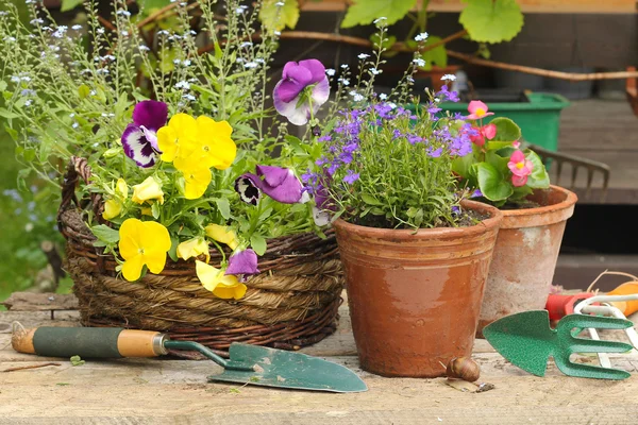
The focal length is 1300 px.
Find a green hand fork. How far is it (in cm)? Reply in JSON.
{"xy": [554, 343], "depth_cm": 113.6}
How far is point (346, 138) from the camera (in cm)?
112.7
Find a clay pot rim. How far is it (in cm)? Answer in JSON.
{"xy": [433, 232], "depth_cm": 107.8}
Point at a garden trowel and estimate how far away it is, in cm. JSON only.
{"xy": [158, 343], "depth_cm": 113.4}
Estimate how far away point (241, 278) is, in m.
1.119
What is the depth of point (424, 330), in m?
1.111
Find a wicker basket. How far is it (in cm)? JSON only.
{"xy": [189, 305], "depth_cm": 114.2}
